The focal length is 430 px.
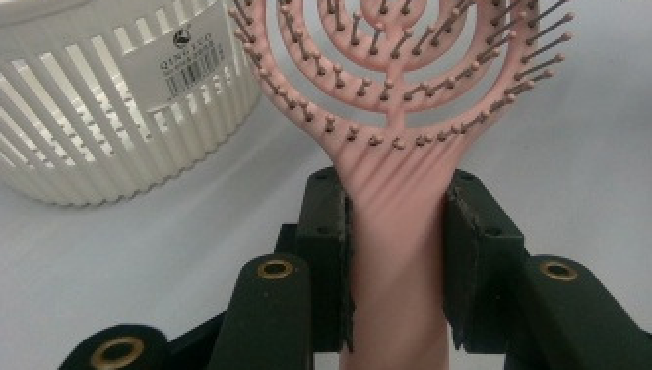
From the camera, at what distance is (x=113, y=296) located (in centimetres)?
18.1

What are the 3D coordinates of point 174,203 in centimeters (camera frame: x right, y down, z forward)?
(-7.2, 0.9, 20.9)

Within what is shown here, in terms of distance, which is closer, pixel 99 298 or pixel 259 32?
pixel 259 32

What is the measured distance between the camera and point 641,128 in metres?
0.224

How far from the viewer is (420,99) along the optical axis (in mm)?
78

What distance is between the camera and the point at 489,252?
0.232ft

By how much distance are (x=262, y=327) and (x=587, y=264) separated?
0.552 ft

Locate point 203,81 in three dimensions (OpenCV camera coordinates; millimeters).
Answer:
(-54, -46, 191)

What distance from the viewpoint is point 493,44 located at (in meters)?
0.076

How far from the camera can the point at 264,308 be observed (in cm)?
6.3

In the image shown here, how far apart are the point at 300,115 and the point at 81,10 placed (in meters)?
0.103

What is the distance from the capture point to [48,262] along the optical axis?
193 mm

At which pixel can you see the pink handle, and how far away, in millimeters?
[398, 264], 83 millimeters

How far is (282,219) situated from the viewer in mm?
200

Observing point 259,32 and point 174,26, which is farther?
point 174,26

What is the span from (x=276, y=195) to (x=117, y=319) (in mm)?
84

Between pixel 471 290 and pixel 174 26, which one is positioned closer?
pixel 471 290
